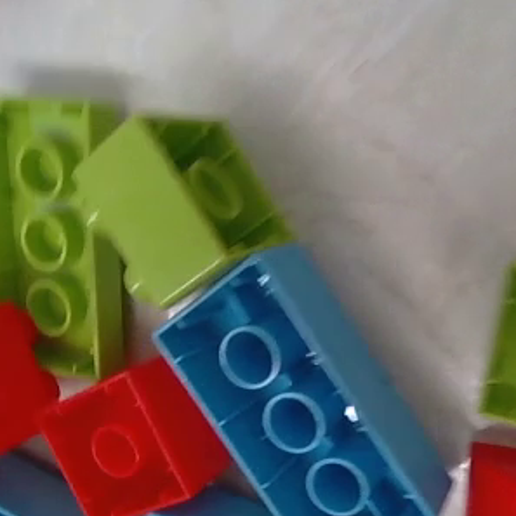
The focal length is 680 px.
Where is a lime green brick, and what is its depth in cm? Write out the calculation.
Position in the image: (61, 271)
Edge pixels: (46, 100), (52, 371)
Size in the image = √((52 − 46)² + (371 − 100)²) = 271 px
Actual size ≈ 6.2 cm
Distance from the camera = focal length × actual size ÷ size in the image = 680 × 6.2 ÷ 271 = 15.6 cm
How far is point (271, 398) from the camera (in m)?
0.14
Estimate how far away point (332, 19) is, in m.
0.14
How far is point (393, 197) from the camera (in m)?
0.14
